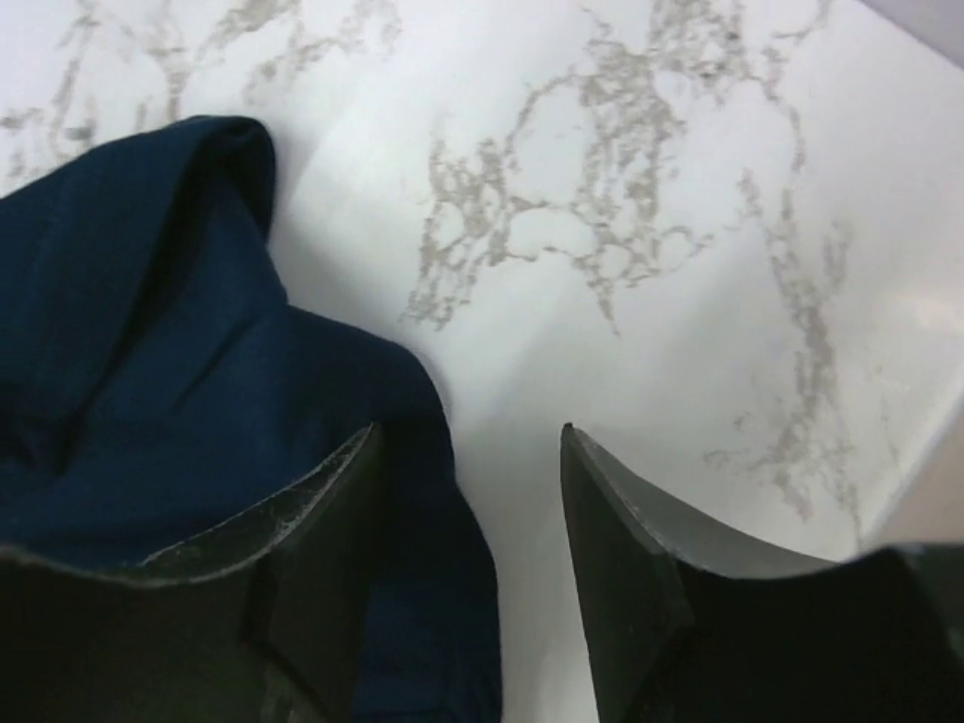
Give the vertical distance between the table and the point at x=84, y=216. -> 16 mm
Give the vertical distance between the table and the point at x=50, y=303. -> 15 mm
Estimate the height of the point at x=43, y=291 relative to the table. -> 16 mm
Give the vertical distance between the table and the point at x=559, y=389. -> 0 mm
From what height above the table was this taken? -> 155 mm
